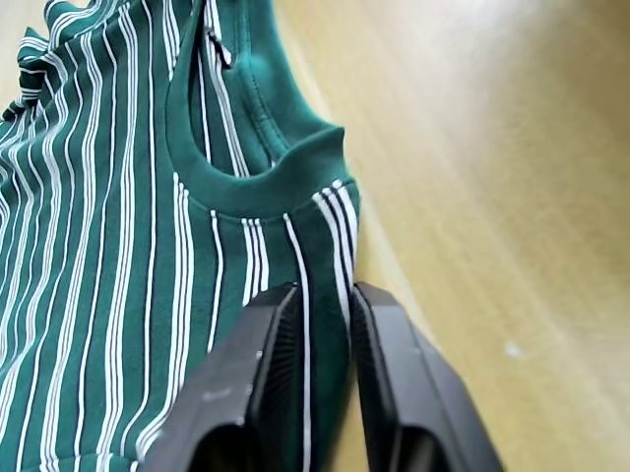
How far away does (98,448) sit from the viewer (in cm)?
11.8

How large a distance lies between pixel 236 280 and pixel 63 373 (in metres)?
0.100

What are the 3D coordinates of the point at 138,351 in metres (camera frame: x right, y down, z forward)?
(-0.076, 0.040, 0.125)

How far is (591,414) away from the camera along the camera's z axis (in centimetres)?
7.9

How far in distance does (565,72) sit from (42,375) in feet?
0.823

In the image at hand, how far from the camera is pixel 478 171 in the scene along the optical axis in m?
0.103

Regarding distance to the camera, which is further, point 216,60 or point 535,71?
point 216,60

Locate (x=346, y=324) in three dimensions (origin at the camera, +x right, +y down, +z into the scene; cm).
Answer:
(0.8, 2.2, 9.4)

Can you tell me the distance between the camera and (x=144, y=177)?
15.1cm

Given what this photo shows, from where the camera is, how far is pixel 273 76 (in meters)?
0.126

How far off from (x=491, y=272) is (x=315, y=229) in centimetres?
5.9

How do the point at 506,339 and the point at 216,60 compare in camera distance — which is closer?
the point at 506,339

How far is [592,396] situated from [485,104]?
0.098 metres

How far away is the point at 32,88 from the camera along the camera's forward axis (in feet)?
0.756

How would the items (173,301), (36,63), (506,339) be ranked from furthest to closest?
(36,63)
(173,301)
(506,339)

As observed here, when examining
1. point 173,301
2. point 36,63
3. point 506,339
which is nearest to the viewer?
point 506,339

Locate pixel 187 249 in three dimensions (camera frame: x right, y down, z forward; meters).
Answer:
(-0.056, -0.003, 0.126)

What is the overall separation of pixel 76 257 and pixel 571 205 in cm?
22.3

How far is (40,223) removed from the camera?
19.1 centimetres

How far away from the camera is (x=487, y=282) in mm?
95

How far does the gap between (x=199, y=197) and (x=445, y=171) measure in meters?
0.100

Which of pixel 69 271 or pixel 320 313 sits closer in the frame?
pixel 320 313

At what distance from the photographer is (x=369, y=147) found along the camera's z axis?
122mm
